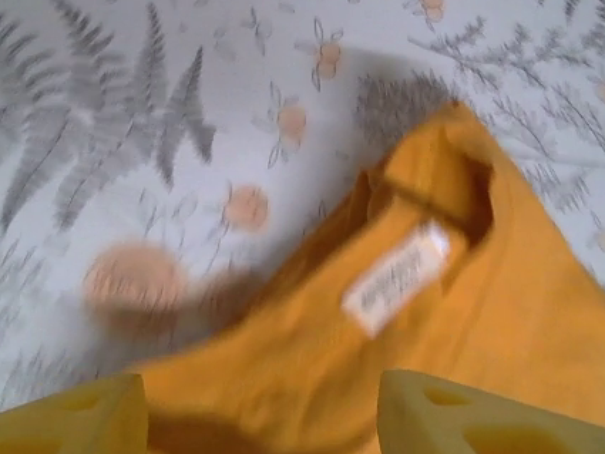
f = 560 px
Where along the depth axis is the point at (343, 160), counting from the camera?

approx. 250 millimeters

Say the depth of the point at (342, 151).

approx. 250 millimeters

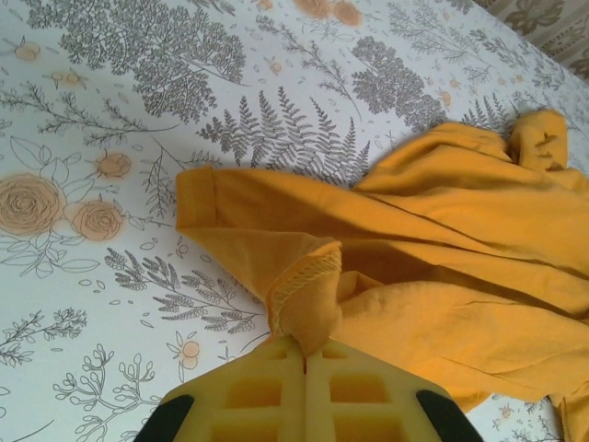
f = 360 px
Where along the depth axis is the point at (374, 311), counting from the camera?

approx. 225 millimeters

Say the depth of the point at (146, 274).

approx. 236 millimeters

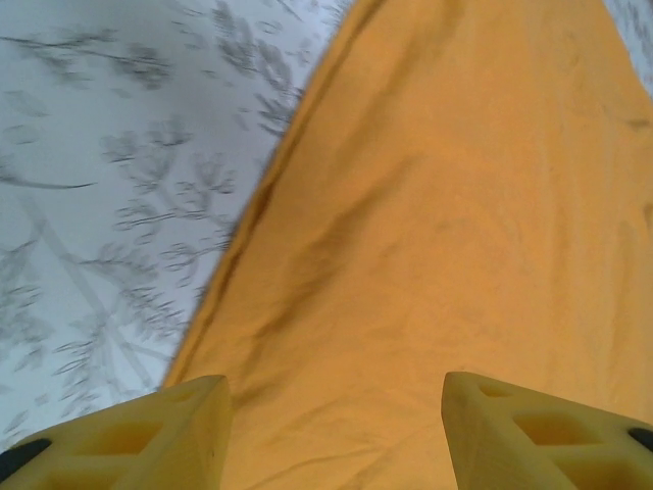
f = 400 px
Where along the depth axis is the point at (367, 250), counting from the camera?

approx. 220 millimeters

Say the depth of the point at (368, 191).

approx. 221 millimeters

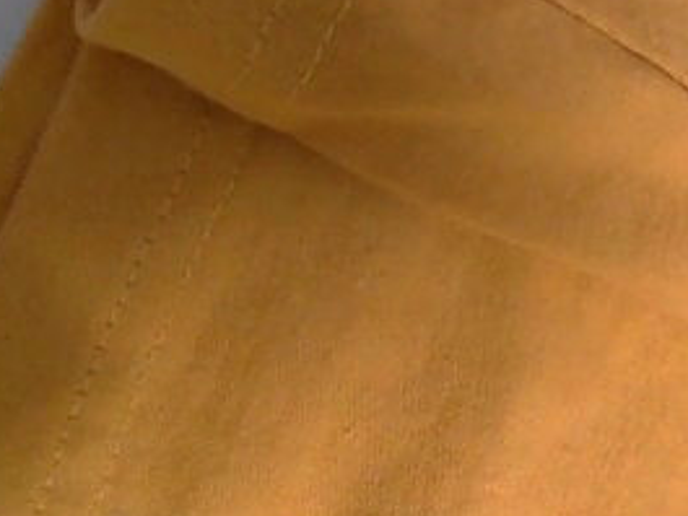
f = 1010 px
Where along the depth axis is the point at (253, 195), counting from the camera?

approx. 126 millimeters

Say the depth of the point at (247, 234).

approx. 126 millimeters

